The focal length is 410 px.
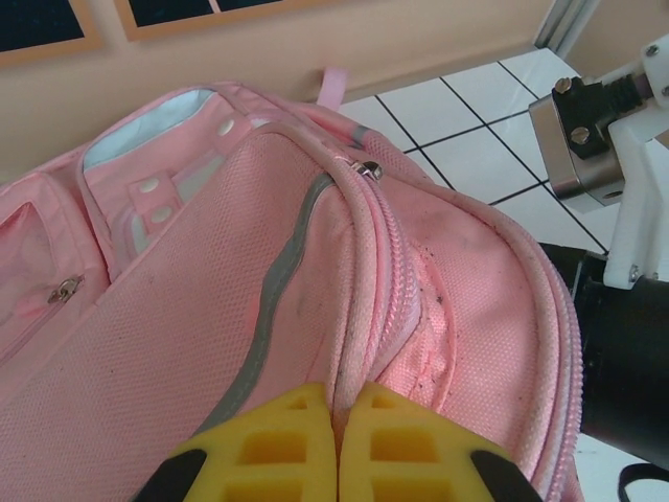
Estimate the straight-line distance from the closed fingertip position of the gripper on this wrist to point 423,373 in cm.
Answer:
2.2

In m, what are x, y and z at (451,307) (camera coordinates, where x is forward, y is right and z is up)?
(0.110, 0.032, -0.015)

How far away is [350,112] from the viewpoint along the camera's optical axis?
0.491m

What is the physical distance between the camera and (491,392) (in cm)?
9.8

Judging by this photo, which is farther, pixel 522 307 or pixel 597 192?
pixel 597 192

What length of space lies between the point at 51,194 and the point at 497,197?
40.7cm

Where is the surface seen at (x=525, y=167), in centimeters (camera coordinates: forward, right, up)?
(47.0, 22.0, 9.8)

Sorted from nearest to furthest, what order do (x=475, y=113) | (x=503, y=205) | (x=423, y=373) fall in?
1. (x=423, y=373)
2. (x=503, y=205)
3. (x=475, y=113)

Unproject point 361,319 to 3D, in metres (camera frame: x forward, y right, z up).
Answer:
(0.087, 0.006, -0.014)

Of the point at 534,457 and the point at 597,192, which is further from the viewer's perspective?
the point at 597,192

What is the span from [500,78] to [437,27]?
0.110 m

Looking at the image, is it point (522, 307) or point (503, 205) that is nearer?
point (522, 307)

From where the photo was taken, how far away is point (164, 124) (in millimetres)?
299

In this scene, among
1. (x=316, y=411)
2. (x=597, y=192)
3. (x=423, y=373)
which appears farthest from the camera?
(x=597, y=192)

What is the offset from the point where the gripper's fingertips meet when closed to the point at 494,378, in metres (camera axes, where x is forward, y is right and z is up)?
(0.006, 0.038, 0.004)

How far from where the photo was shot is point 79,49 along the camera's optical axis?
35.1 cm

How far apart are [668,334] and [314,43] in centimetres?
43.5

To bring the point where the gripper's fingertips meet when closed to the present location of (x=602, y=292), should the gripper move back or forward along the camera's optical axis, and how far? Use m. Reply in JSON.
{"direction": "forward", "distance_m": 0.044}

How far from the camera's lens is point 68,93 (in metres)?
0.371

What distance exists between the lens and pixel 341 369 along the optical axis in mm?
82

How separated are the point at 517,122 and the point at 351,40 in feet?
0.745

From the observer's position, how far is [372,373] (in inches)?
3.54

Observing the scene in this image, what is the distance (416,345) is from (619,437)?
7.8 centimetres

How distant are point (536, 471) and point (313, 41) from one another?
1.521 ft

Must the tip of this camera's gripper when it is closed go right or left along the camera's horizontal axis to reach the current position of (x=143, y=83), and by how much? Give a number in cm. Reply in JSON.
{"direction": "left", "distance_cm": 18.4}

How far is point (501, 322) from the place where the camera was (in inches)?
4.19

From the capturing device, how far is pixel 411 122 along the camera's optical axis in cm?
49.2
